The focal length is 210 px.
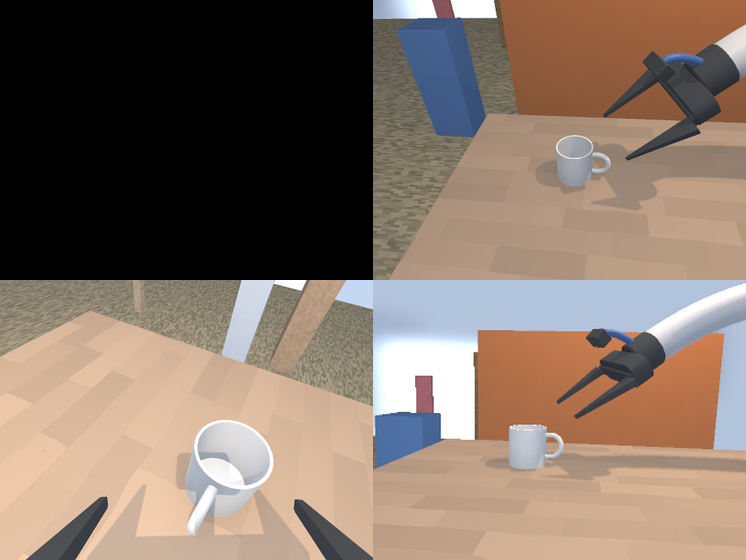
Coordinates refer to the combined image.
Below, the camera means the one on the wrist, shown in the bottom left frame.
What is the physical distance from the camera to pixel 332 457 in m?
0.305

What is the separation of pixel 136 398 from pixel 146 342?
0.545 feet

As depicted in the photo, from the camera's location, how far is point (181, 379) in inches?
14.92

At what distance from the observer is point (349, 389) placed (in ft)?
6.508

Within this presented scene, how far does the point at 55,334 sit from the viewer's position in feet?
1.397

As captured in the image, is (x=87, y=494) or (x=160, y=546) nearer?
(x=160, y=546)

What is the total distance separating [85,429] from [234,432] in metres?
0.197

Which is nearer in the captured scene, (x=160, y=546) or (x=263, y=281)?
(x=160, y=546)

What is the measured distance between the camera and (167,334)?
7.385 feet

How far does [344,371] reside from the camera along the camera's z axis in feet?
7.112

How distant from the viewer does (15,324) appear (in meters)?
2.053

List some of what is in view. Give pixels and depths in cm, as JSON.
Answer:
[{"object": "mug", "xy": [230, 464], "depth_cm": 27.4}]

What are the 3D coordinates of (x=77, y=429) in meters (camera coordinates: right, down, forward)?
(-0.146, 0.012, 0.288)

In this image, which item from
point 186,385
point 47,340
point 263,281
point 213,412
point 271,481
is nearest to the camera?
point 271,481

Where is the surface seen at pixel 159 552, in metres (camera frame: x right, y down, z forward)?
(-0.027, 0.128, 0.207)

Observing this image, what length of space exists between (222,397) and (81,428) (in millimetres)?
218

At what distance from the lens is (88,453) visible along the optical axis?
0.266 meters

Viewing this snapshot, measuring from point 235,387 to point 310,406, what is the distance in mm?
132
